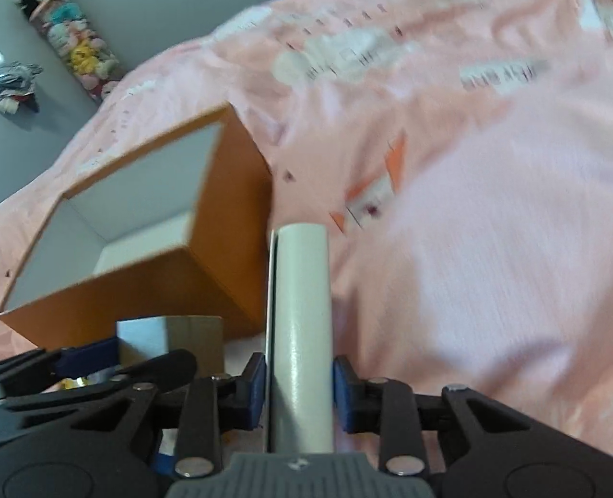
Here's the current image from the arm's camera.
Of the two, the pink bedspread at <522, 242> and the orange box at <192, 252>, the one nearest the camera is the pink bedspread.
The photo places pixel <509, 23> at a depth of 44.4 cm.
Of the long white box at <301, 333> and the gold box at <192, 338>, the camera is farther from the gold box.
Taking pixel <444, 284> as the reference, pixel <84, 155> is farther away by 62.0 cm.
The camera depth at pixel <208, 452> is 5.8 cm.
From pixel <444, 284> to the orange box at <192, 252> it is 15.0 cm.
Between pixel <379, 299> and pixel <583, 199>, the one closer to the camera is pixel <583, 199>.
